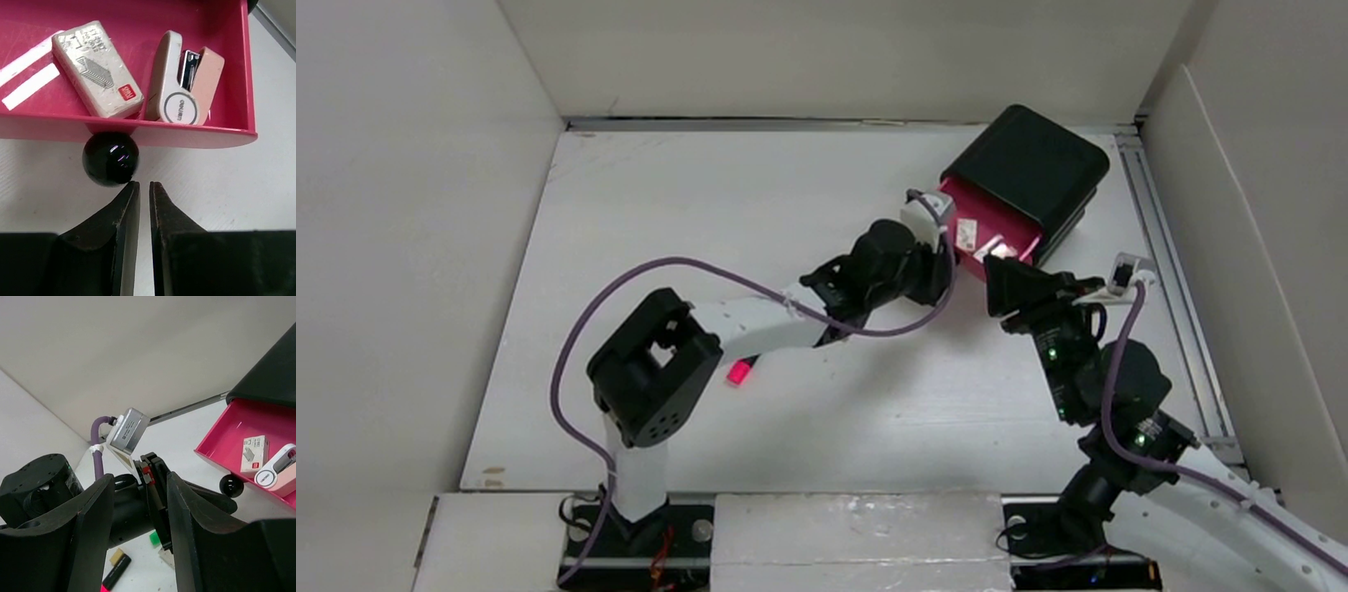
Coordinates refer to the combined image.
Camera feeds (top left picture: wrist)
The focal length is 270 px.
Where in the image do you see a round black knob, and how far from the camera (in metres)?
(111,158), 0.133 metres

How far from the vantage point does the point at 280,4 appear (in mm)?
453

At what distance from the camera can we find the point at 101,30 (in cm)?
15.6

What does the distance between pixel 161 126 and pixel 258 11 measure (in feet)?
1.381

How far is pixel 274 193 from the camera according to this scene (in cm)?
33.4

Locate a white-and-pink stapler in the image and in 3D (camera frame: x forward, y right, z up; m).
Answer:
(184, 80), at (0.160, 0.021, 0.040)

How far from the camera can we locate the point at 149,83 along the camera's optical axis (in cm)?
17.6

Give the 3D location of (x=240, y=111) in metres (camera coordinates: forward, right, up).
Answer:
(0.164, 0.056, 0.022)

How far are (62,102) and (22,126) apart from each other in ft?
0.109

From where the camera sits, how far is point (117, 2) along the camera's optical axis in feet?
0.586

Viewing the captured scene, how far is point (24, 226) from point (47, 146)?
7.7 centimetres

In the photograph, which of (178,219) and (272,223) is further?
(272,223)

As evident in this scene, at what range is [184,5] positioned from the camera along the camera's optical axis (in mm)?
194

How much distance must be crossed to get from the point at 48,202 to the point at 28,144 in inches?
2.35

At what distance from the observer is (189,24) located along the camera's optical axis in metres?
0.194

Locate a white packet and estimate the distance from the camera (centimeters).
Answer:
[98,68], 15.3 centimeters

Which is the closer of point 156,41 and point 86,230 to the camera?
point 86,230

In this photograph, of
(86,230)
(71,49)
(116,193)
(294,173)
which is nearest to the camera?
(86,230)

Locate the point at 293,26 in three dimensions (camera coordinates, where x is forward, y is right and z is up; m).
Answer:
(0.458, 0.249, 0.208)

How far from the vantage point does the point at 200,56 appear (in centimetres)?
17.1
